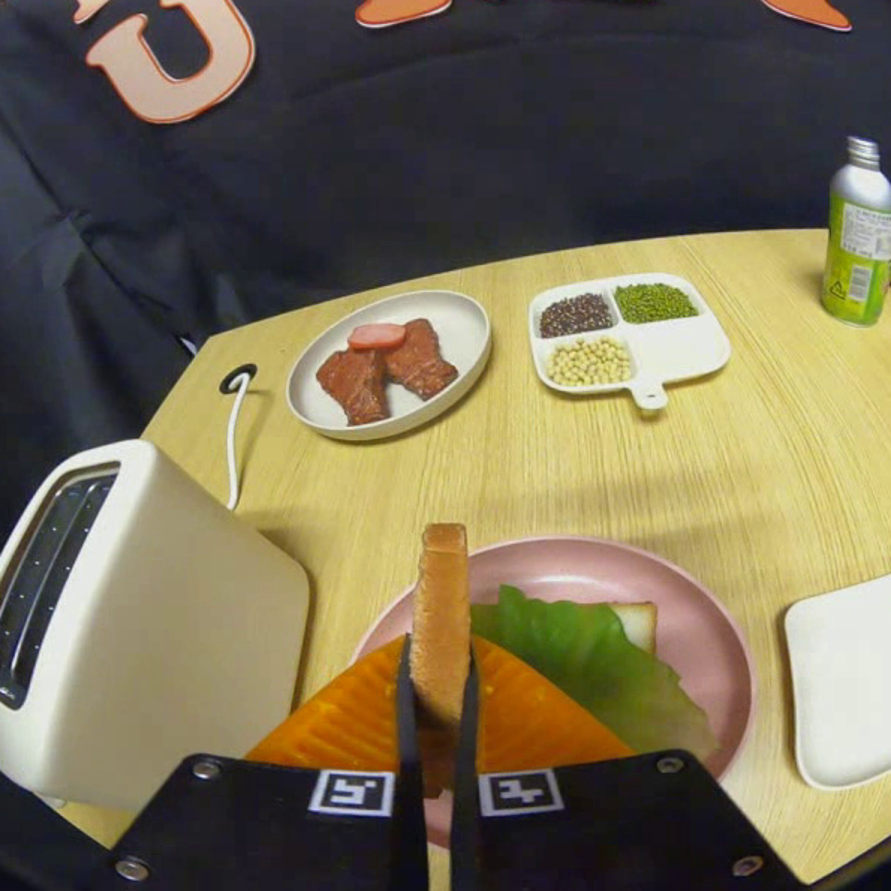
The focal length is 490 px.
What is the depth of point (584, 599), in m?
0.24
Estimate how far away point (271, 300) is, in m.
0.84
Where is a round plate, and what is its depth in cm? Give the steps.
Pixel: (457, 315)
Opposite edges: (287, 401), (490, 333)
Apparent size = √((490 - 287)² + (401 - 333)²) = 214 px
True size ≈ 20.4 cm
Depth = focal length × true size / apparent size = 490 × 20.4 / 214 = 46.7 cm
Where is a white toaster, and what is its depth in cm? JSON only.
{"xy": [131, 659], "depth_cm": 15.2}
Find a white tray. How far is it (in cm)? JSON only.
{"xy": [676, 348], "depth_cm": 36.2}
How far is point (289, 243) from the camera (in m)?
0.72
